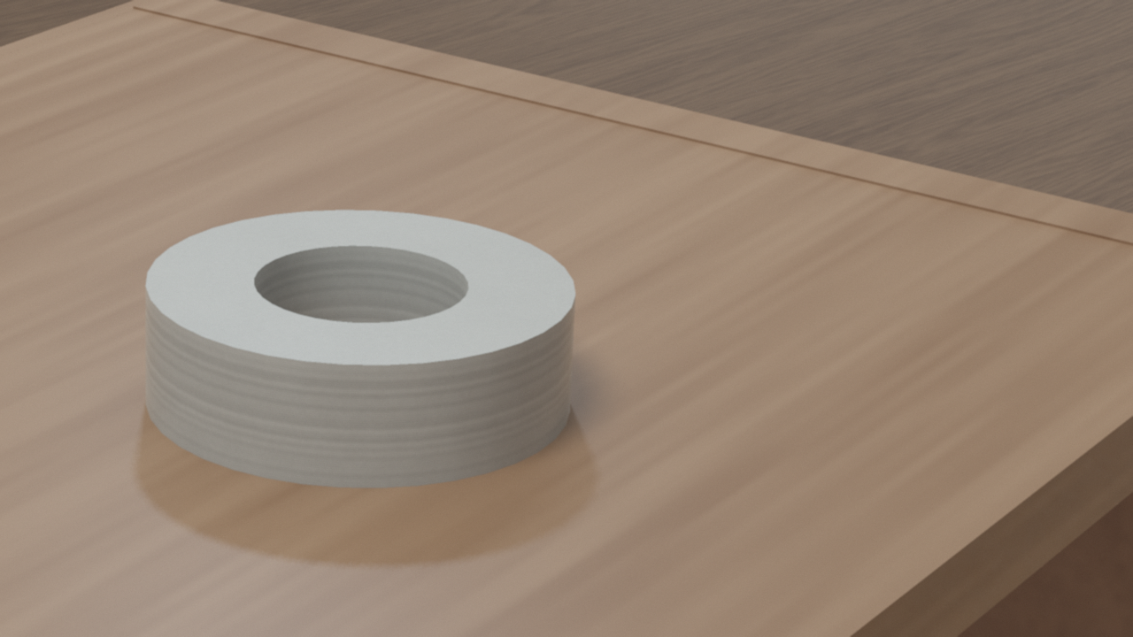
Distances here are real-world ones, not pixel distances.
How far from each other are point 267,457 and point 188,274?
3.7 cm

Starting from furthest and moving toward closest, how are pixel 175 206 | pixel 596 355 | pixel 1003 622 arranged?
pixel 1003 622 → pixel 175 206 → pixel 596 355

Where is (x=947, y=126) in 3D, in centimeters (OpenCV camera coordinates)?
(40.7, -20.5, 377.9)

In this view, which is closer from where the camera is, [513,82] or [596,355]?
[596,355]

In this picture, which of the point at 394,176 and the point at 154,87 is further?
the point at 154,87

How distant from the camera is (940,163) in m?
3.67

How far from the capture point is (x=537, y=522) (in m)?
0.50

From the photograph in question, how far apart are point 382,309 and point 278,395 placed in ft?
0.16

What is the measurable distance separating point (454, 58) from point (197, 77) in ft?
0.17

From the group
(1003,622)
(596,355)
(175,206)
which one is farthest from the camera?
(1003,622)

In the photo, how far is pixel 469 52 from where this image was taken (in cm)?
395.0

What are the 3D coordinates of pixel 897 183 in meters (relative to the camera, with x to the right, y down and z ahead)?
(0.060, -0.024, 0.637)

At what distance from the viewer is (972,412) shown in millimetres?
541

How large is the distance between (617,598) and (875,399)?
0.08 meters

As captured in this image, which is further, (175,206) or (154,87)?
(154,87)

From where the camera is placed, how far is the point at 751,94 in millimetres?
3855

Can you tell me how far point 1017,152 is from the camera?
12.171 ft

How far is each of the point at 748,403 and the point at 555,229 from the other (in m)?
0.08

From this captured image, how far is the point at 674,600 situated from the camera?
18.72 inches

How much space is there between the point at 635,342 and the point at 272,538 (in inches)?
3.67

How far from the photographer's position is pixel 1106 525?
632mm

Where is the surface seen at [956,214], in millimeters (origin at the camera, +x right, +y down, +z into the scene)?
(69, -18, 624)

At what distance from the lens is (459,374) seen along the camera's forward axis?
0.50 meters
